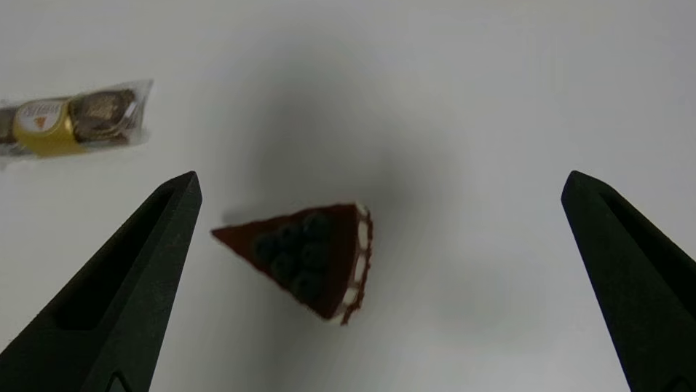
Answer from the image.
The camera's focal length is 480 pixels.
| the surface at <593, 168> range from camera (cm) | 30.7 |
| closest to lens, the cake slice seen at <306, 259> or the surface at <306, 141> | cake slice seen at <306, 259> |
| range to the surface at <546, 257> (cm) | 29.9 |
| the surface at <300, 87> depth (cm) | 34.8 |
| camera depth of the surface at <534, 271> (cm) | 29.8 |
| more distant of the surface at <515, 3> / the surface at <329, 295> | surface at <515, 3> |
